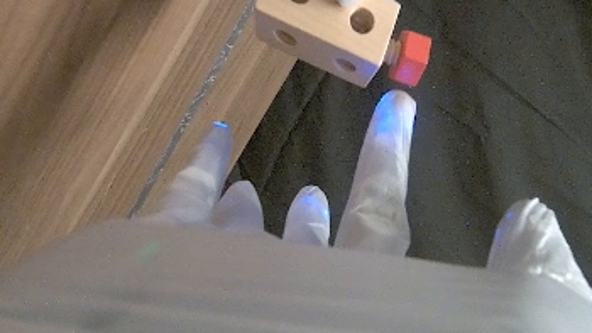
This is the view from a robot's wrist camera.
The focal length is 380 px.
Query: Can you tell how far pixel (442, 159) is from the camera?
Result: Approx. 0.624 m
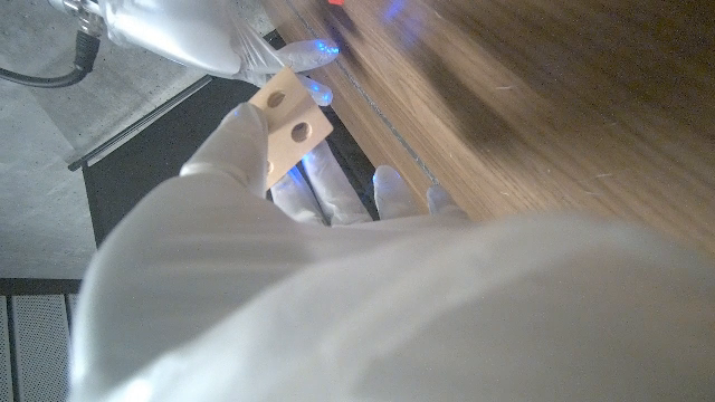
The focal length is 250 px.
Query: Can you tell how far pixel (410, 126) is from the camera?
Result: Approx. 0.305 m
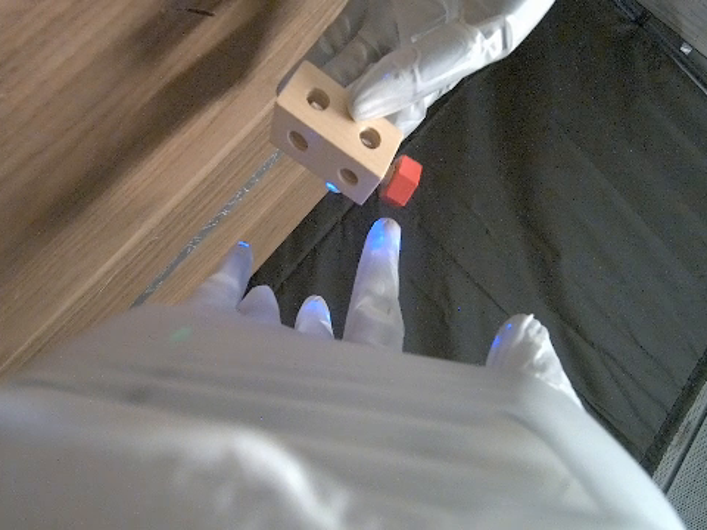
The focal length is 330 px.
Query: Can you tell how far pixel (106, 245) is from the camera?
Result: Approx. 0.258 m
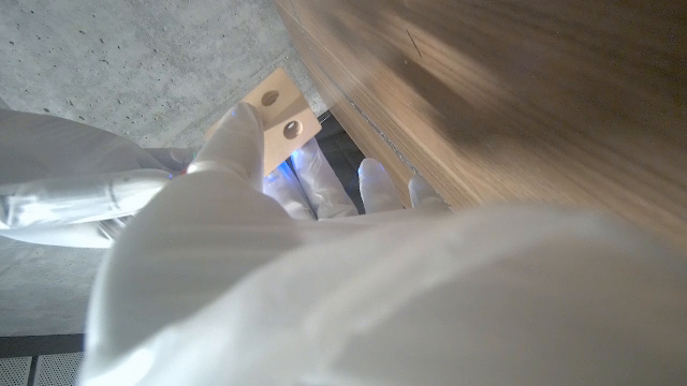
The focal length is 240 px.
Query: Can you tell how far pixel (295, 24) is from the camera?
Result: Approx. 0.505 m
